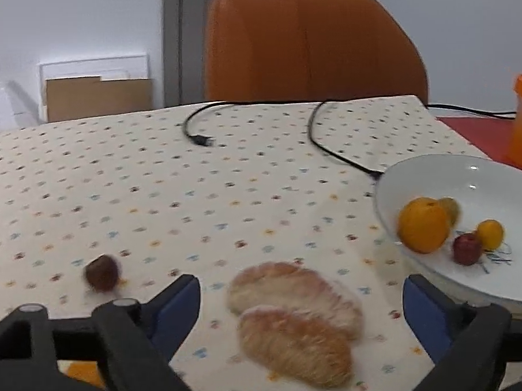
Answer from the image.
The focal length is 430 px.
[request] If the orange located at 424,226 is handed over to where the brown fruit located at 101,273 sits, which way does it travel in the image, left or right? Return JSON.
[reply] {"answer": "left"}
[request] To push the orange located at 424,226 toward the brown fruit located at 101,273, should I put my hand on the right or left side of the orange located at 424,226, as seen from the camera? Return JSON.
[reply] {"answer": "right"}
